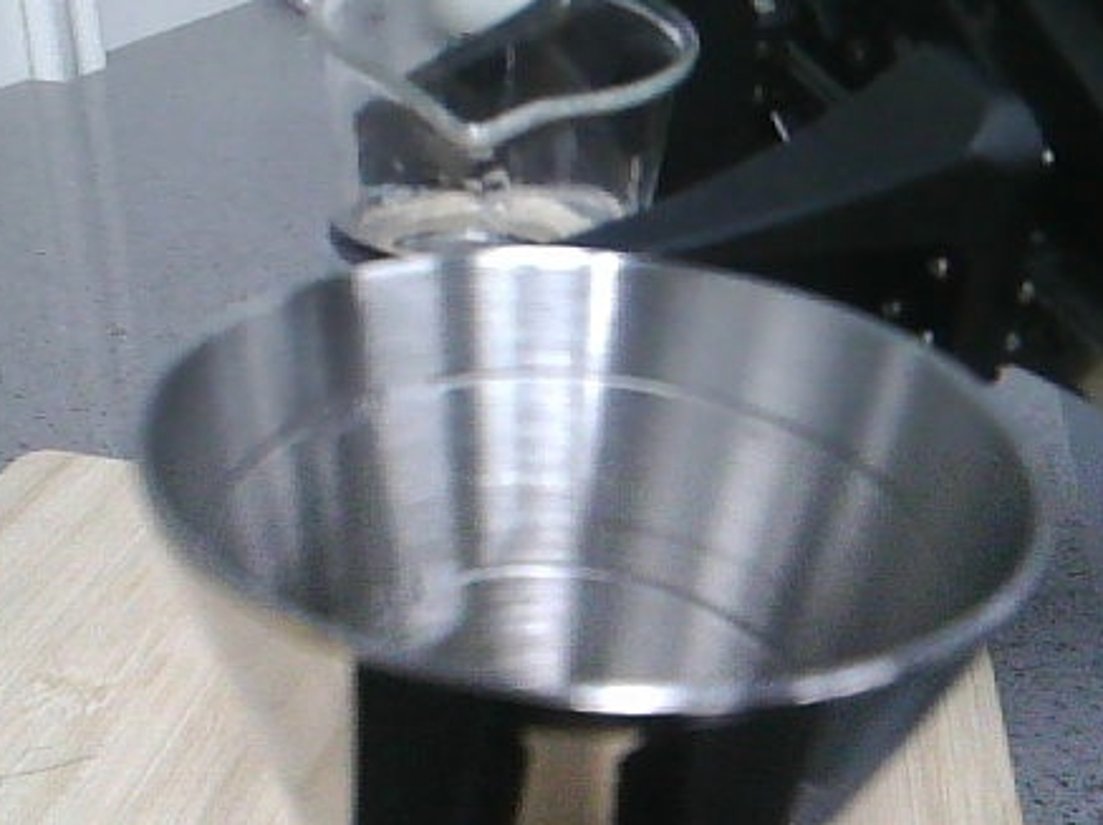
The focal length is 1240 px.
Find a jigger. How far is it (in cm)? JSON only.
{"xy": [617, 546], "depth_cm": 10.5}
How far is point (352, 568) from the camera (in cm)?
8.8
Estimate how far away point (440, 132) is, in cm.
16.0
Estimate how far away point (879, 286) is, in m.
0.171
